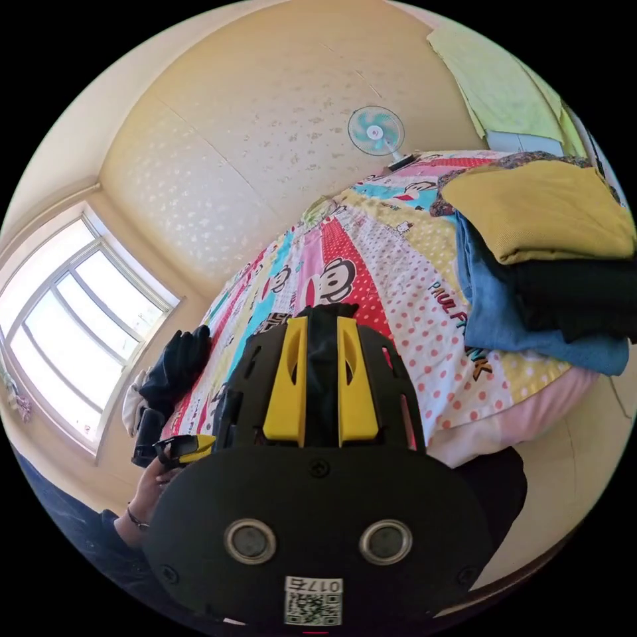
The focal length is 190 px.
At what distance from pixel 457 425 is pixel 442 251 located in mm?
345

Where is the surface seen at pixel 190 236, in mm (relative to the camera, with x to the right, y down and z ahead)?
(-1557, -1053, 1789)

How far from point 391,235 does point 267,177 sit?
162.9 centimetres

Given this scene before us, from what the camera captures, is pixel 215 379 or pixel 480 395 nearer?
pixel 480 395

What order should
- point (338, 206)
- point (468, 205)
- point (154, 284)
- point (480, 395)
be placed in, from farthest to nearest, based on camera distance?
point (154, 284) → point (338, 206) → point (468, 205) → point (480, 395)

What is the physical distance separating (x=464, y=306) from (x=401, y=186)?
2.836ft

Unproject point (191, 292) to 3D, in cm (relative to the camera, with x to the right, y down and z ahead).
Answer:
(-175.2, -43.6, 218.9)

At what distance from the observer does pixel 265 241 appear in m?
1.886

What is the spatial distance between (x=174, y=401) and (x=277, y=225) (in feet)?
5.861

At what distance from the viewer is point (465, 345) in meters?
0.194

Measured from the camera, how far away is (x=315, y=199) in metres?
1.588

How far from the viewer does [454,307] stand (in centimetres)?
25.1

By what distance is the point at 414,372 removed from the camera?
0.225 meters

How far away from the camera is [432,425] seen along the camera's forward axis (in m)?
0.165

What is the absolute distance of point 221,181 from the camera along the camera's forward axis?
1407 millimetres

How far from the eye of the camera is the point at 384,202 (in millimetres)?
722

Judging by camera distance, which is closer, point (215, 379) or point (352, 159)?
point (215, 379)

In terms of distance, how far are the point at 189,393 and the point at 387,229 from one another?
1.031 meters

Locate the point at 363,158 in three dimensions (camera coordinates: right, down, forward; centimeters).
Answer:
(40.5, -152.1, 129.4)

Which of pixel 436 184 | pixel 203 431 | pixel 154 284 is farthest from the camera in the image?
pixel 154 284

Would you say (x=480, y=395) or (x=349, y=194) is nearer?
(x=480, y=395)

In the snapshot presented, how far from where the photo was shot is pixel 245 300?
1019 millimetres

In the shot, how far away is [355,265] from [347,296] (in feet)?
0.441
